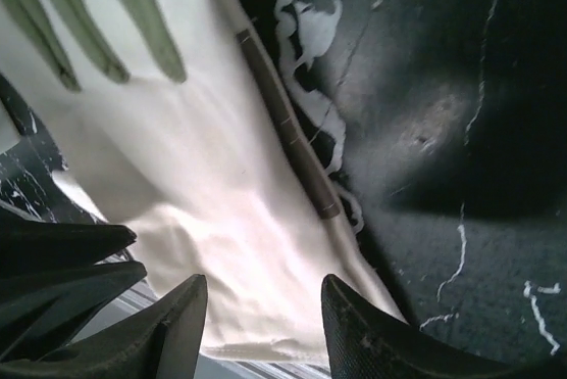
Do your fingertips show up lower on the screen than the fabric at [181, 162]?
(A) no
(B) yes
B
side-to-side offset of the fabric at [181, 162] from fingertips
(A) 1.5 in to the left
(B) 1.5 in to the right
A
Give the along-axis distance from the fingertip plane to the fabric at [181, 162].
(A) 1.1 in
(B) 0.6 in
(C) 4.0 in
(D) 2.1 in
D
